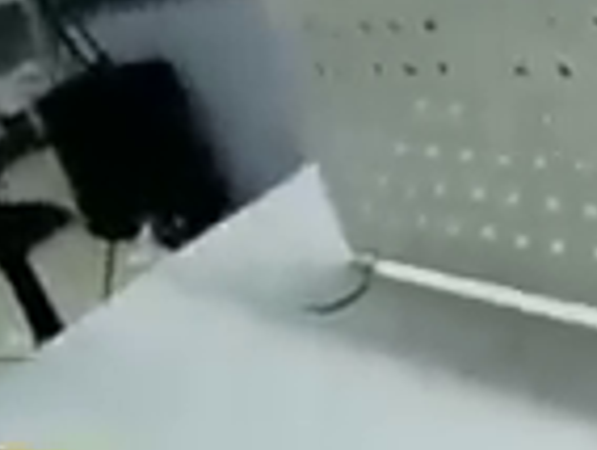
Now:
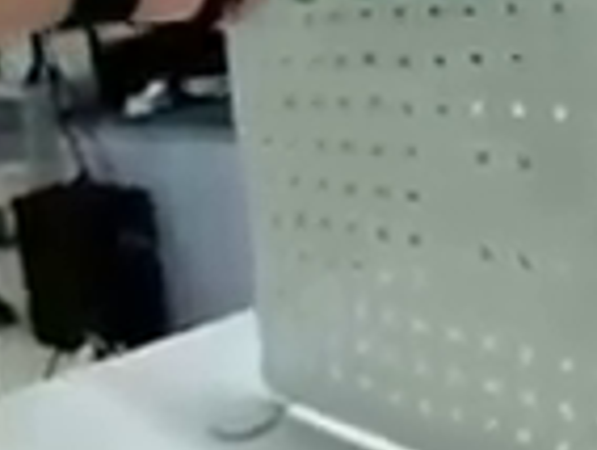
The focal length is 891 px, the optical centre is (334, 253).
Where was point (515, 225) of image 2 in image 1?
[588, 31]
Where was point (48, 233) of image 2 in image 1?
[78, 128]
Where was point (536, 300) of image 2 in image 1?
out of view
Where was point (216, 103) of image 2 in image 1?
out of view
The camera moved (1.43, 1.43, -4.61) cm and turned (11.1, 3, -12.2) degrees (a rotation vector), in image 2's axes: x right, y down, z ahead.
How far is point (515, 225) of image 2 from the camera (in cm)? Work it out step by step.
Match in image 1: (588, 31)
Lens distortion: too large to triangulate
Estimated depth ≈ 45.7 cm
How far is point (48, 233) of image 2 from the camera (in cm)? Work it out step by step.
Match in image 1: (78, 128)
Lens distortion: too large to triangulate
Estimated depth ≈ 281.1 cm
